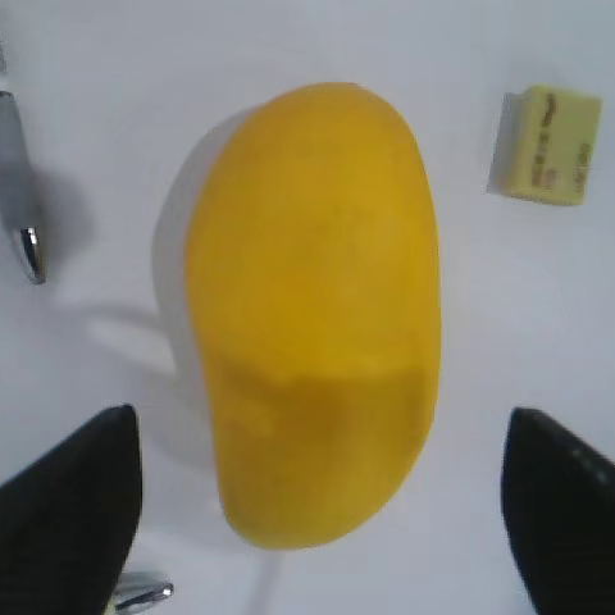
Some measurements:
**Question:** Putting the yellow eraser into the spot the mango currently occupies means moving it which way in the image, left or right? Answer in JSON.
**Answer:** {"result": "left"}

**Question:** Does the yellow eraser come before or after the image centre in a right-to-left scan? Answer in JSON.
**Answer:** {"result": "before"}

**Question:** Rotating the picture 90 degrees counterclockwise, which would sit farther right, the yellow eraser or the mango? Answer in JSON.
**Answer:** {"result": "the mango"}

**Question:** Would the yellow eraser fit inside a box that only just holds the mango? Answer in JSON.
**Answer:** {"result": "yes"}

